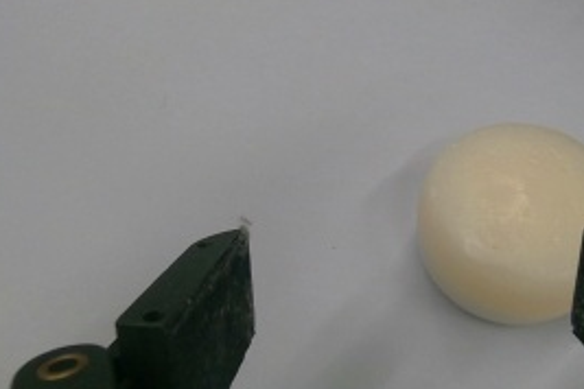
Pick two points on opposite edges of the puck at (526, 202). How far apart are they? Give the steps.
Real size ≈ 6.8 cm
Opposite edges: (453, 302), (574, 138)
Size in the image = √((574 - 453)² + (302 - 138)²) = 204 px
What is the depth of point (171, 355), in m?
0.067
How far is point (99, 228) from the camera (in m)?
0.185
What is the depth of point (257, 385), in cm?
15.3
